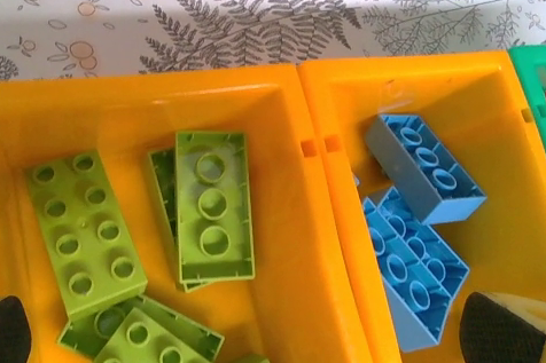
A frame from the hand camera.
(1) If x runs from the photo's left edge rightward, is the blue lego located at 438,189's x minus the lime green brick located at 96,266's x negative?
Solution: no
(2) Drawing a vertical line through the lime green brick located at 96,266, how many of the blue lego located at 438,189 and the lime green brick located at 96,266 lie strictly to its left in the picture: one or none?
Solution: none
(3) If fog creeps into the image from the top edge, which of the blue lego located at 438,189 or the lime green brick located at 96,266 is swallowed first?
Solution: the blue lego
